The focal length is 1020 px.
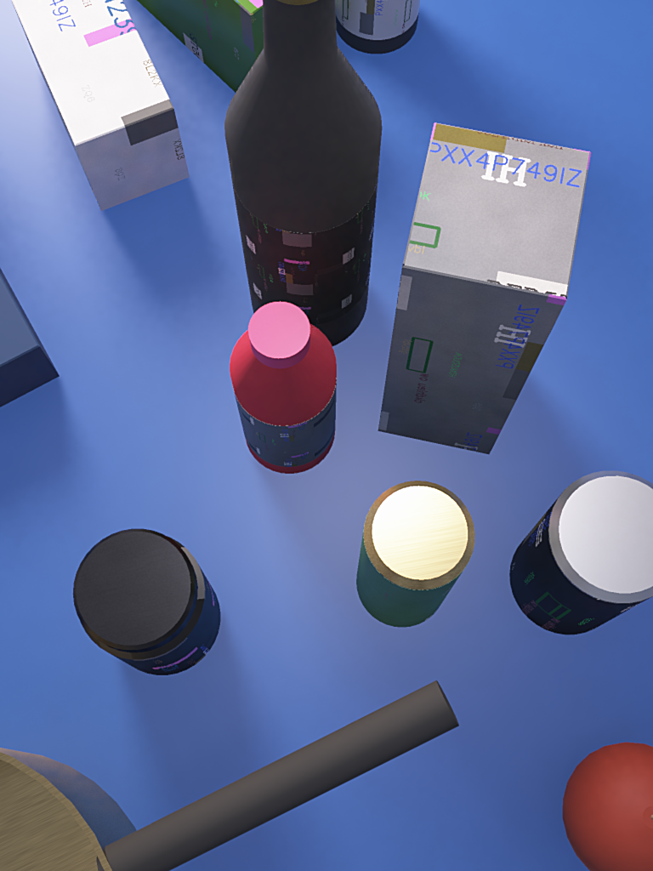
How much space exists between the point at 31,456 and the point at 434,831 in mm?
325

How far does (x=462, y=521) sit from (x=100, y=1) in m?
0.414

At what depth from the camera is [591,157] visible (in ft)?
2.305

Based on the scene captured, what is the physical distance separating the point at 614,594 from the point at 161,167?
1.309ft

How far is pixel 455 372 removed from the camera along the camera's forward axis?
0.526 metres

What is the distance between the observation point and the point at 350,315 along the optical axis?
24.86 inches

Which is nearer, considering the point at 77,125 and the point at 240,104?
the point at 240,104

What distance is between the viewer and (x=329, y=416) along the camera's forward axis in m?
0.572

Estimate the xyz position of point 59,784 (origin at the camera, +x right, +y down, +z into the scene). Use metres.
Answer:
(-0.125, 0.164, 0.479)

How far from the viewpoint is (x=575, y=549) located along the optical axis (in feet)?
1.613

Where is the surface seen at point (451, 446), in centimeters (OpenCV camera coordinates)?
(7.8, 0.7, 63.6)

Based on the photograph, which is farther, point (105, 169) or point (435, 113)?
point (435, 113)

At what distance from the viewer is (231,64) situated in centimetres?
69.0

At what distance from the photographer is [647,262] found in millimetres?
677

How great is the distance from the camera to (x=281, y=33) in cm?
41.3

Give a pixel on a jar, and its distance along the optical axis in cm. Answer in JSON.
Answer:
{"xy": [146, 601], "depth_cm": 49.8}

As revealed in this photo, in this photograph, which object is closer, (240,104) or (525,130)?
(240,104)

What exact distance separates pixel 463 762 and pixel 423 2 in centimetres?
52.6
